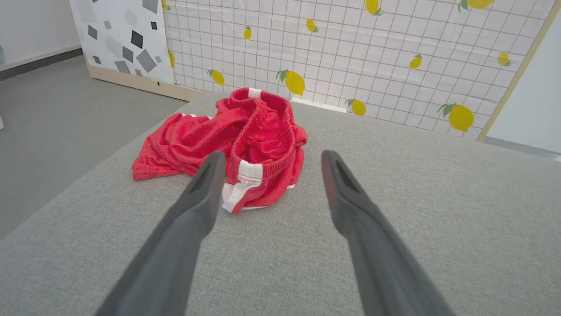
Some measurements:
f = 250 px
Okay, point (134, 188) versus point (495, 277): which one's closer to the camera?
point (495, 277)

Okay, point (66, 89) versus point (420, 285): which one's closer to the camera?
point (420, 285)

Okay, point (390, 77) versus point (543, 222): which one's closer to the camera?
point (543, 222)

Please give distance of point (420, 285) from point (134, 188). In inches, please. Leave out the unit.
11.5

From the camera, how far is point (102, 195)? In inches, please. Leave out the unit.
10.7

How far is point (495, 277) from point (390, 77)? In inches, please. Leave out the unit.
30.5

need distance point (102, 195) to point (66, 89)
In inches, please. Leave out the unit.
54.0

